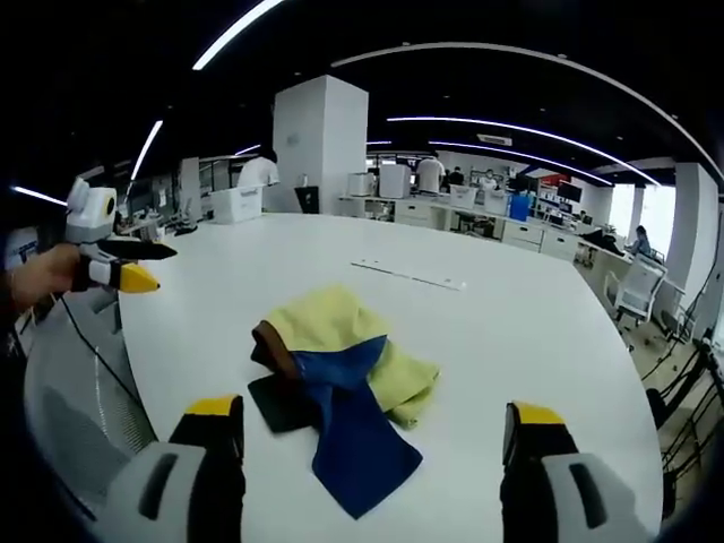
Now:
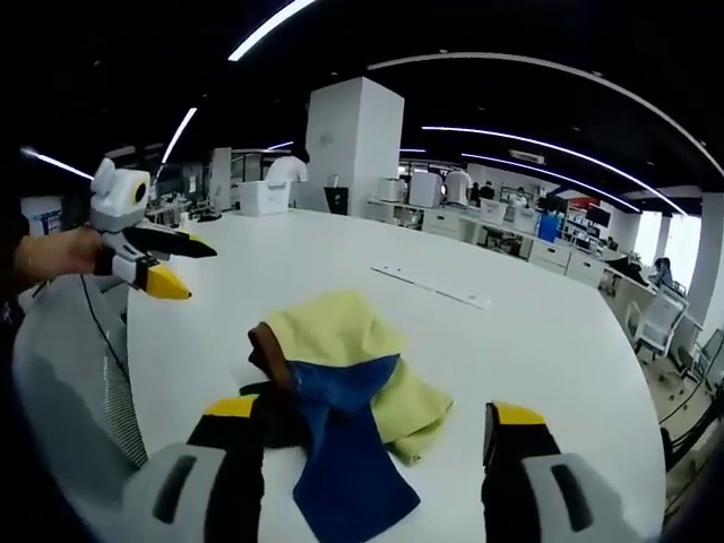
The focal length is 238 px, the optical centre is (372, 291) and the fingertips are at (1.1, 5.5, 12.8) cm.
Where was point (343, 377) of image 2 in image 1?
[342, 360]
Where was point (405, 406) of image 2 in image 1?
[397, 379]
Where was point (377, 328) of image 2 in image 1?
[363, 315]
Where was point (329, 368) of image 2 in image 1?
[326, 353]
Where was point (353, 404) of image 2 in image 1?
[352, 381]
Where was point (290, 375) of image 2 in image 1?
[294, 363]
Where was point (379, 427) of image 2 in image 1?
[377, 398]
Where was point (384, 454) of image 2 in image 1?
[385, 421]
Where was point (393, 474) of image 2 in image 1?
[395, 438]
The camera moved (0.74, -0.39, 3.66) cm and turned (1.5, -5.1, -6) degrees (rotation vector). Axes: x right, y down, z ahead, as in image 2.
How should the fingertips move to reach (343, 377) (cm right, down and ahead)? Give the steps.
Match in image 1: (342, 360)
Lens distortion: too large to triangulate
Depth by eye ≈ 22.5 cm
Right of the camera ≈ -2.8 cm
Down from the camera ≈ 8.6 cm
Offset = (right, down, depth) − fingertips = (-2.8, 8.6, 22.5) − (1.1, 5.5, 12.8) = (-3.9, 3.1, 9.7) cm
Is that point where the fingertips would close? no
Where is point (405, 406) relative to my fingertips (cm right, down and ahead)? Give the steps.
Match in image 1: (397, 379)
Lens distortion: too large to triangulate
Depth by eye ≈ 21.3 cm
Right of the camera ≈ 3.3 cm
Down from the camera ≈ 11.3 cm
Offset = (right, down, depth) − fingertips = (3.3, 11.3, 21.3) − (1.1, 5.5, 12.8) = (2.2, 5.8, 8.5) cm
Is that point where the fingertips would close? no
